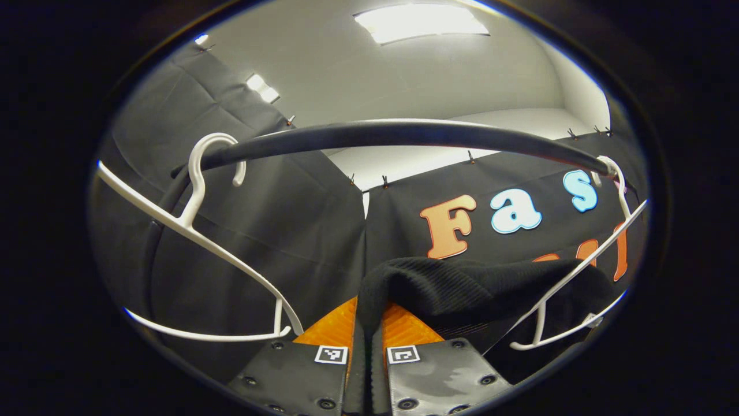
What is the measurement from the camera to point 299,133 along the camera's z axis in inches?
4.05

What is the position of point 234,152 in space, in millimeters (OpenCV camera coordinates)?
(-106, -53, 111)

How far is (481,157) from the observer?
78.5 centimetres

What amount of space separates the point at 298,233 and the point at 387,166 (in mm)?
791

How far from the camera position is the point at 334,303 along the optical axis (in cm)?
64.3

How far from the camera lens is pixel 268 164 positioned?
0.618 metres

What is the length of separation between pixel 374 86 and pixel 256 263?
1.551 meters

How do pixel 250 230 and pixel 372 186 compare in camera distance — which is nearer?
pixel 250 230

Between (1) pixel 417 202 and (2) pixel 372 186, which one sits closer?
(1) pixel 417 202

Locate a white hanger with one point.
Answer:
(576,270)

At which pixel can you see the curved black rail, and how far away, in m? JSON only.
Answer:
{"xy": [404, 136], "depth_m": 0.096}

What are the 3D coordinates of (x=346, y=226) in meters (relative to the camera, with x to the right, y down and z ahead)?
(-0.111, 0.084, 0.893)

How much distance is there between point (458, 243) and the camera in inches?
26.39

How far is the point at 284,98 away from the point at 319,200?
4.347 feet

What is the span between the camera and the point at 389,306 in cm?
11.7

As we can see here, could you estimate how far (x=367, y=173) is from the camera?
4.117 ft

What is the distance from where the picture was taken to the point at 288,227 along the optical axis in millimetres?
617

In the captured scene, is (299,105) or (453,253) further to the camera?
(299,105)

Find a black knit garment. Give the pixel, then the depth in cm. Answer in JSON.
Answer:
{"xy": [462, 286], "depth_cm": 11.9}

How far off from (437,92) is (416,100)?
204 millimetres
